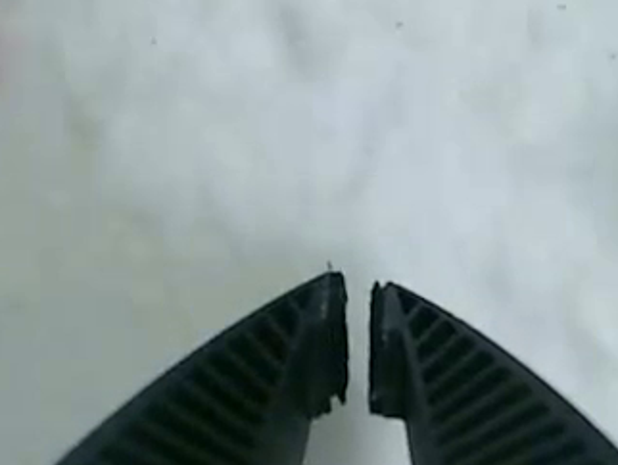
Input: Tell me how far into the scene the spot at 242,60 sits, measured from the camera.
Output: 141 mm
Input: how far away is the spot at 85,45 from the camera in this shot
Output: 144 mm
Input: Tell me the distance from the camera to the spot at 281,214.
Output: 139 mm
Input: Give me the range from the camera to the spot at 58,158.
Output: 144 mm
